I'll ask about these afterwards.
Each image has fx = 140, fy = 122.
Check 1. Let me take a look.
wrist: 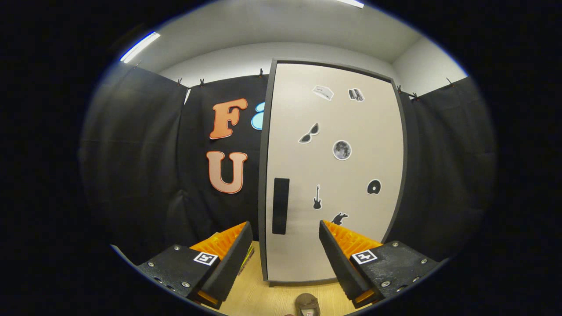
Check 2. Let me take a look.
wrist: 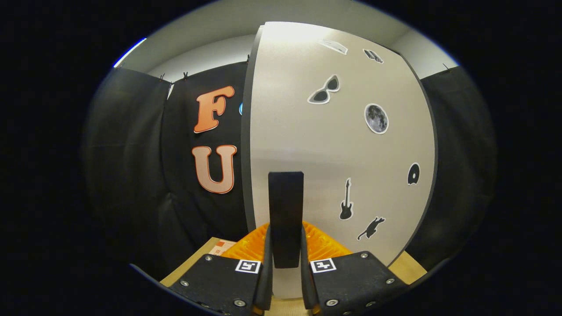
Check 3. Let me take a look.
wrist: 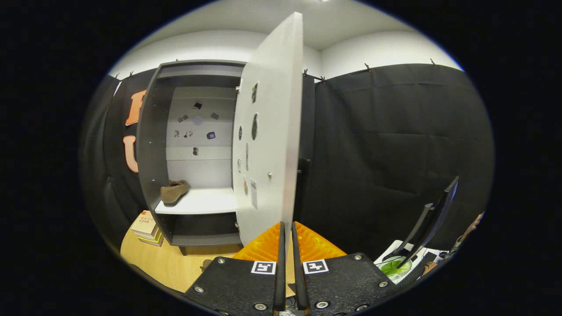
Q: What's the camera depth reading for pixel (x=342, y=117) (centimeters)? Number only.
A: 93.8
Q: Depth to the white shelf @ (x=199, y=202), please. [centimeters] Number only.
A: 47.5
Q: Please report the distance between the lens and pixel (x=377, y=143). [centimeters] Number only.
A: 72.0
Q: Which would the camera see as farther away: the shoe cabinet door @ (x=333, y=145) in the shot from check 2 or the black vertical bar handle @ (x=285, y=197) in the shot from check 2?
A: shoe cabinet door
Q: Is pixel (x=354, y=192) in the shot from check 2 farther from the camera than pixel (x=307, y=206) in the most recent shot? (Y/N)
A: N
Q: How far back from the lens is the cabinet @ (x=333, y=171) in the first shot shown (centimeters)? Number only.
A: 29.5
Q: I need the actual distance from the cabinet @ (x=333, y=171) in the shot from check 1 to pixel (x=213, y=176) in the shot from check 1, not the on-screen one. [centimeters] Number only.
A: 82.8
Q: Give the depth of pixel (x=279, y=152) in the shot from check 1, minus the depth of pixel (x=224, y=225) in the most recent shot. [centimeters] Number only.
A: -30.9
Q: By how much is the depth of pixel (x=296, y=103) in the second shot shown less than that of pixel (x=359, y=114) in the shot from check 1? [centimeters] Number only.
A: 12.8
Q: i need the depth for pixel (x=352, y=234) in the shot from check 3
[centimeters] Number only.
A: 86.8
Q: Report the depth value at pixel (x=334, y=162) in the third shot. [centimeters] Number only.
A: 101.9
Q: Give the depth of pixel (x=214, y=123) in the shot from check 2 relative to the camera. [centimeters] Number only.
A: 71.4
